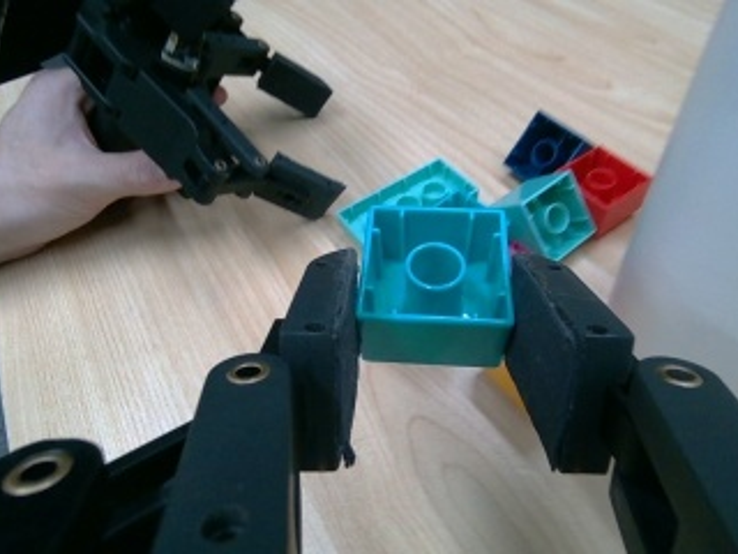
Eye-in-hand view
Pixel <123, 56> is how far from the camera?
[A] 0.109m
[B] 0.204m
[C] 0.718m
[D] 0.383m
[B]

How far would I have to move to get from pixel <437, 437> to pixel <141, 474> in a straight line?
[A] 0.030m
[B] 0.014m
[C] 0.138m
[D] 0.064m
[C]

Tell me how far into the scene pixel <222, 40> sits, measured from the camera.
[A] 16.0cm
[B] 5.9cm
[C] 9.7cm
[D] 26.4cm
[D]

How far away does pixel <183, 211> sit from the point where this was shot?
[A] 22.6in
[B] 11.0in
[B]

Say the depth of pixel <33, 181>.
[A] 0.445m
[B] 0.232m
[B]

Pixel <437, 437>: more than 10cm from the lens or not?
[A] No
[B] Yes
[B]

